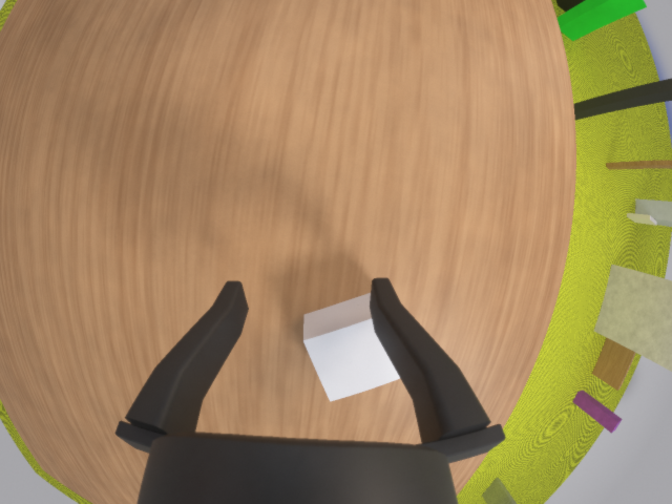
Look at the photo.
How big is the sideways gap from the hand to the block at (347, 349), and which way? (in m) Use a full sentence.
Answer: The side-to-side move that centers the gripper on the block at (347, 349) is 0.019 m right.
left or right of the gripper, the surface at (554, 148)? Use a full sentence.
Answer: In this image, the surface at (554, 148) sits on the gripper's right.
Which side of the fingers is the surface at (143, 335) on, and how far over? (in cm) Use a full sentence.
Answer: The lateral move that lines the hand up with the surface at (143, 335) is 12.7 cm left.
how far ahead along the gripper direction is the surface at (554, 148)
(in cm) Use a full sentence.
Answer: The remaining forward travel before the fingers are even with the surface at (554, 148) is 8.2 cm.
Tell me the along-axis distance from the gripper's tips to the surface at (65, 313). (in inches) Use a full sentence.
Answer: Moving straight along its axis, the tool tip reaches the level of the surface at (65, 313) after 0.4 in.
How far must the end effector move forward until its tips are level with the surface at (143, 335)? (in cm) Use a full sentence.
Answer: Moving straight along its axis, the tool tip reaches the level of the surface at (143, 335) after 1.0 cm.
